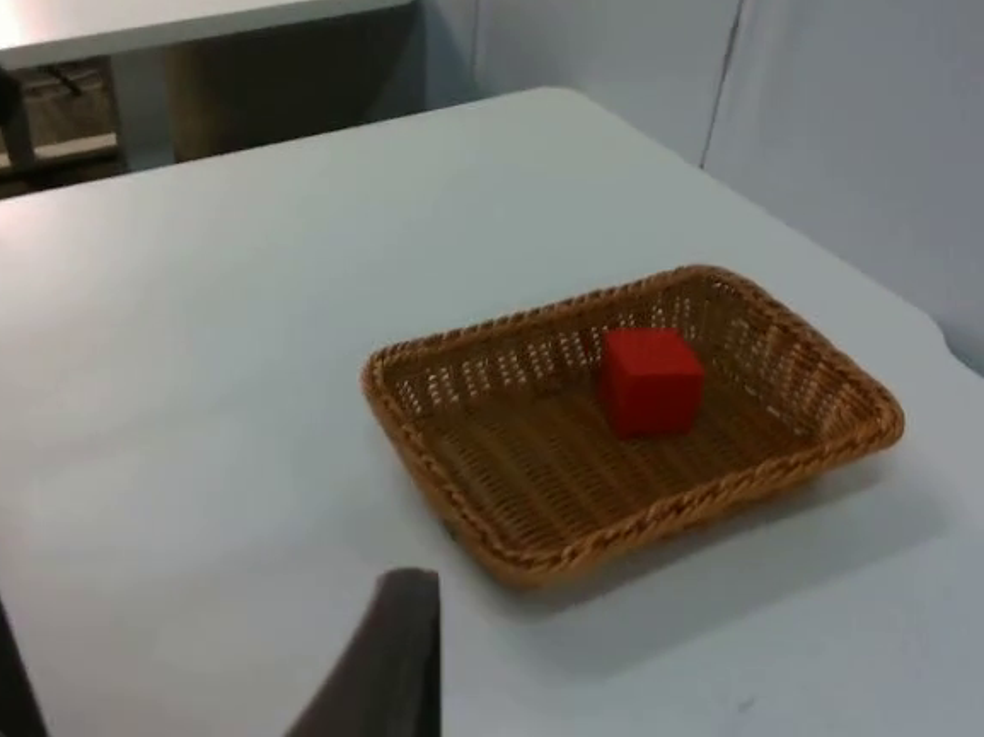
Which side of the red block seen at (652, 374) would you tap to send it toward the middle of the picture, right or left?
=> Right
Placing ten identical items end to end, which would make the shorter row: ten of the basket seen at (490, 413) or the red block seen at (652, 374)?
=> The red block
